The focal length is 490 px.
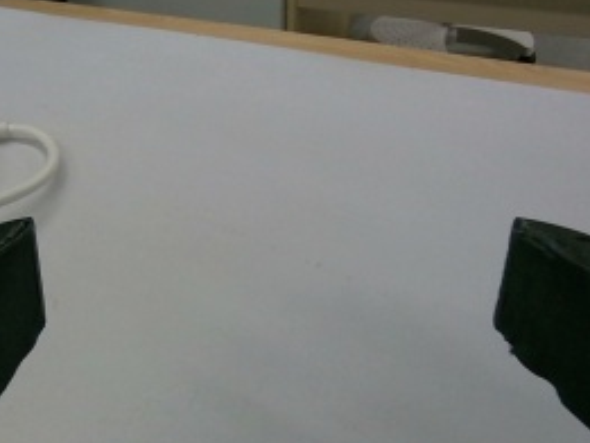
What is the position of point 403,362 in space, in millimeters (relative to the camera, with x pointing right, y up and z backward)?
(39, -52, -190)

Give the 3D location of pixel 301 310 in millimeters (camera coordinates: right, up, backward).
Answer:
(2, -37, -206)

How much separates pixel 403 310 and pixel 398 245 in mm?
40

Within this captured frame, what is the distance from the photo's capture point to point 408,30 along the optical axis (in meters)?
1.78

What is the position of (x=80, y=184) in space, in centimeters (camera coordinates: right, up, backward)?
(-12.4, 2.1, -26.8)

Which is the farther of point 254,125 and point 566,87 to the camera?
point 566,87

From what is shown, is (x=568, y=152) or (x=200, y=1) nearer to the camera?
(x=568, y=152)

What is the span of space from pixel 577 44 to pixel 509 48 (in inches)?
14.09

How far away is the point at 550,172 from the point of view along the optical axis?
0.29 meters

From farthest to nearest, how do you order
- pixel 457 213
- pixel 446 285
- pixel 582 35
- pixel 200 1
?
pixel 200 1, pixel 582 35, pixel 457 213, pixel 446 285

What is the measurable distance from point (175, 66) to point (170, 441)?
1.047ft

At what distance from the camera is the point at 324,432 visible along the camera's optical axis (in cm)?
16.7

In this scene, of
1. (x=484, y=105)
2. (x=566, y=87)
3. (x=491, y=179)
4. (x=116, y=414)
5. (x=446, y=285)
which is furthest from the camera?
(x=566, y=87)

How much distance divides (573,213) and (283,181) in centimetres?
14.4

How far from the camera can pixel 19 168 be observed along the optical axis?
0.28 m

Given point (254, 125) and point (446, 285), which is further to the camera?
point (254, 125)

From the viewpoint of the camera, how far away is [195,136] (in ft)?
1.02

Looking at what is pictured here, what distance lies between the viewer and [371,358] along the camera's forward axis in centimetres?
19.0

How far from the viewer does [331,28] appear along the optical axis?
5.373 feet

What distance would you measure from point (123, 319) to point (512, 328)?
15.0 cm

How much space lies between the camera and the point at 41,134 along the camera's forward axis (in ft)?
0.95

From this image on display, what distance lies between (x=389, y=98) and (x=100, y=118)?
205 millimetres

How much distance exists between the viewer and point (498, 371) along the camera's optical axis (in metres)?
0.19
